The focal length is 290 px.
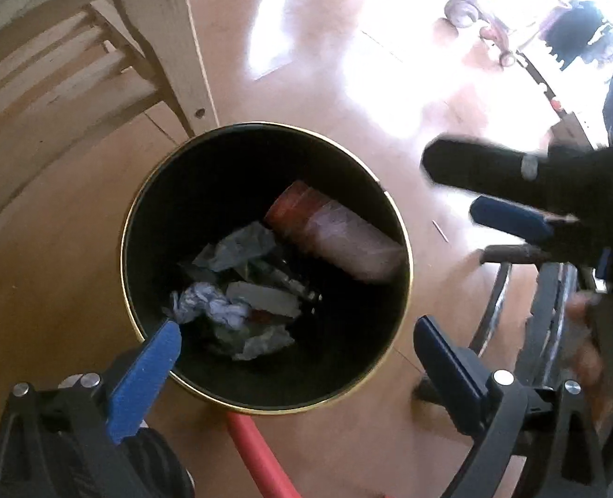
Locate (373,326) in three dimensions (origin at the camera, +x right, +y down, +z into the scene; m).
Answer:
(0.073, 0.085, 0.302)

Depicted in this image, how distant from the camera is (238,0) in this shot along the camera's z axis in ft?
2.318

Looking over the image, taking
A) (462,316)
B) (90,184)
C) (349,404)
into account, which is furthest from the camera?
(462,316)

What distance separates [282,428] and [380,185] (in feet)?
1.522

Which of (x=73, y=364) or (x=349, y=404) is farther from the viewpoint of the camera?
(x=349, y=404)

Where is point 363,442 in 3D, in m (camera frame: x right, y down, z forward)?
(0.128, 0.420, 0.513)

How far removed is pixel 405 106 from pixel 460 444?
1040mm

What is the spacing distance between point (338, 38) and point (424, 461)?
4.353 feet

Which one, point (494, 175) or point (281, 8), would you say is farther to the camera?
point (281, 8)

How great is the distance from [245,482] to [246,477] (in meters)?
0.013

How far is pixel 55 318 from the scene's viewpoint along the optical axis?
34.9cm

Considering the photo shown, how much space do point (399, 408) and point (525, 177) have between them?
2.068 feet

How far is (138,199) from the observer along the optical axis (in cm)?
22.8

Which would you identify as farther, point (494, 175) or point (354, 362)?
point (354, 362)

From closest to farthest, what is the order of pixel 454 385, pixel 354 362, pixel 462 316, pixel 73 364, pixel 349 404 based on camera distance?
1. pixel 454 385
2. pixel 354 362
3. pixel 73 364
4. pixel 349 404
5. pixel 462 316

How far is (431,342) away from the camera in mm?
94

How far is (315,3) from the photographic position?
0.842 metres

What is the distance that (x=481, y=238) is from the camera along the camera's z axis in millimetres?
758

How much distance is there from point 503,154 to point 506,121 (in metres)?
1.524

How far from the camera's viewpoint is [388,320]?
0.928 ft

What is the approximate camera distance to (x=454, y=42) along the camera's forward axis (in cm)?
121.1

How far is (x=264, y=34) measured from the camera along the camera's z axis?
2.259 feet

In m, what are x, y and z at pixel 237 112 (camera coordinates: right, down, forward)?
(-0.154, -0.307, 0.582)
